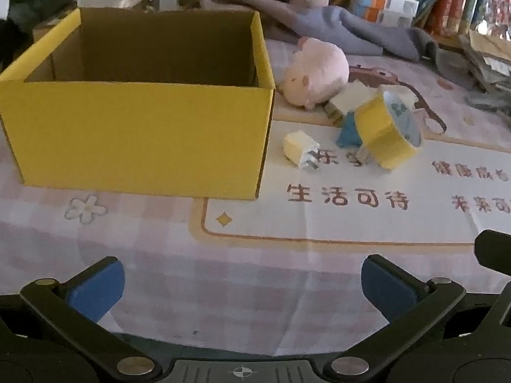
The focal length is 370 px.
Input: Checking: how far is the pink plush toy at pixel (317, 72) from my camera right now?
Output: 46.3 cm
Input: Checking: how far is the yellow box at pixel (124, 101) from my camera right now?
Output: 27.2 cm
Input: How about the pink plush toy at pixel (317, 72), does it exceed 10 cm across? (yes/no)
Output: no
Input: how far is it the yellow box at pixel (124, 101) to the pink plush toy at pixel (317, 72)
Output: 28.0 cm
